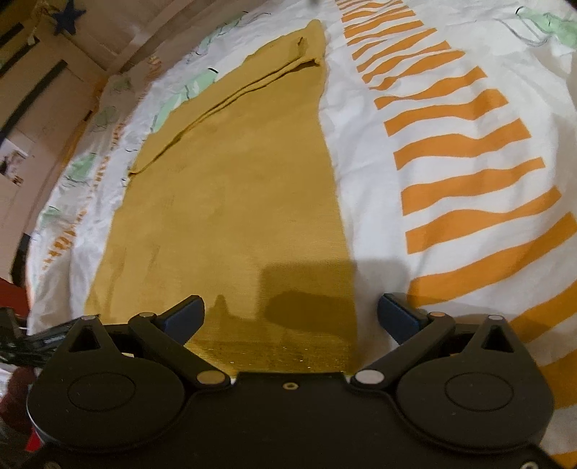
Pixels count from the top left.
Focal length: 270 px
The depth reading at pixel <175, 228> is 237 millimeters.
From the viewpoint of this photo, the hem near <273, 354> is 133 millimeters away.
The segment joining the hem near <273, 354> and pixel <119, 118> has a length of 1008 millimeters.
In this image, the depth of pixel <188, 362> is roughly 61 millimeters.
